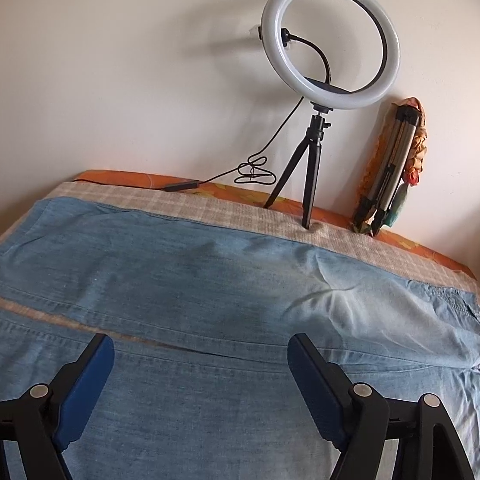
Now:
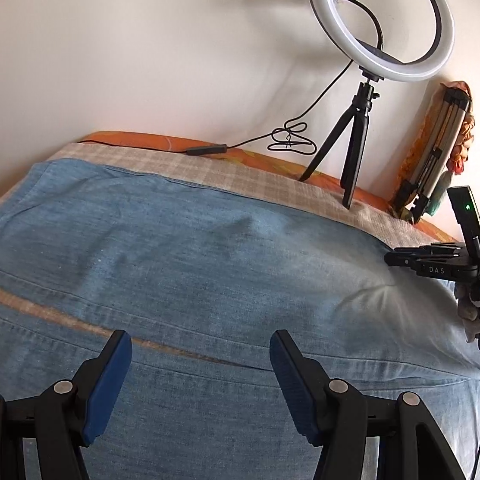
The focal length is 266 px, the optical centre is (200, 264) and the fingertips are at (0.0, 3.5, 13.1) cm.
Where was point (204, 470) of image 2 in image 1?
[177, 431]
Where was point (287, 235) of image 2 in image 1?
[244, 255]
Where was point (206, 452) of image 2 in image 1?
[178, 416]
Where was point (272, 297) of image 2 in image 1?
[229, 302]
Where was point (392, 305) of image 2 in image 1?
[341, 305]
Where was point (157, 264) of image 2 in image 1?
[140, 281]
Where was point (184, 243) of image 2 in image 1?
[161, 264]
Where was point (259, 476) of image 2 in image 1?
[222, 437]
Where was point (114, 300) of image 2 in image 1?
[108, 308]
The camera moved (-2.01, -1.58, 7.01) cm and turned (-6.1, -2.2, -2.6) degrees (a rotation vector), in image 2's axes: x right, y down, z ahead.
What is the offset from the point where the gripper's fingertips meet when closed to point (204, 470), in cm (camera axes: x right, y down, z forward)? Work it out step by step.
Match in image 1: (177, 431)
Lens distortion: too large to triangulate
Estimated depth ≈ 13.1 cm
Right of the camera ≈ 0.2 cm
Down from the camera ≈ 13.1 cm
From the fingertips = (right, down, depth) − fingertips = (0.2, 13.1, 13.1) − (0.0, 3.5, 13.1) = (0.2, 9.6, 0.0) cm
Is that point where the fingertips would close? no
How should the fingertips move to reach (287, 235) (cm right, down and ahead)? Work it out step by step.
Match in image 1: (244, 255)
Lens distortion: too large to triangulate
Estimated depth ≈ 29.7 cm
Right of the camera ≈ 10.0 cm
Down from the camera ≈ -3.3 cm
From the fingertips = (right, down, depth) − fingertips = (10.0, -3.3, 29.7) − (0.0, 3.5, 13.1) = (10.0, -6.8, 16.6) cm
Is that point where the fingertips would close? no
